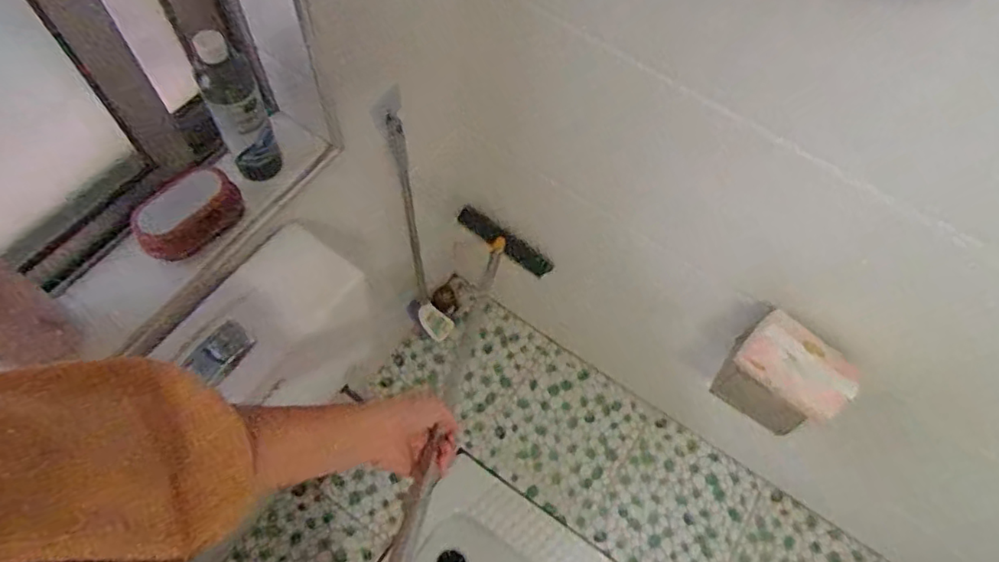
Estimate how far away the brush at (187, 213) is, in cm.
65.4
